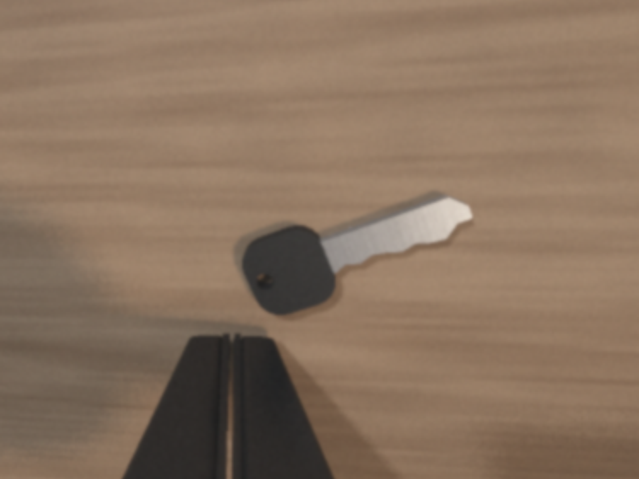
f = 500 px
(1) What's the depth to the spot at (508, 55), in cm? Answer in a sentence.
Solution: The depth of the spot at (508, 55) is 10.1 centimetres.
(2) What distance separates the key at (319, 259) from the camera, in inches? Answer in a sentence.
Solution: The key at (319, 259) is at a depth of 4.3 inches.
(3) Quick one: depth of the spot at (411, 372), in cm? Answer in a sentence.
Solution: The depth of the spot at (411, 372) is 12.5 centimetres.
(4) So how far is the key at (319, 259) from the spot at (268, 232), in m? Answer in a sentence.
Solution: A straight line from the key at (319, 259) to the spot at (268, 232) would be 0.013 metres long.
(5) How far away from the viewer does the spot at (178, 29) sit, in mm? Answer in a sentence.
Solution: The spot at (178, 29) is at a depth of 96 millimetres.
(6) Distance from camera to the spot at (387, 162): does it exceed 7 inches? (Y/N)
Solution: N
